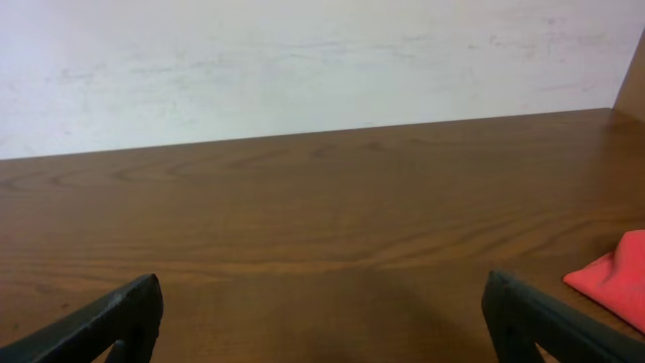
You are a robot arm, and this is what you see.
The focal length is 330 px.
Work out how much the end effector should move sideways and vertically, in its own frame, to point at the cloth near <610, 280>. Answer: Right by 234 millimetres, down by 112 millimetres.
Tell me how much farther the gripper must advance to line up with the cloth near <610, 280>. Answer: Approximately 135 millimetres.
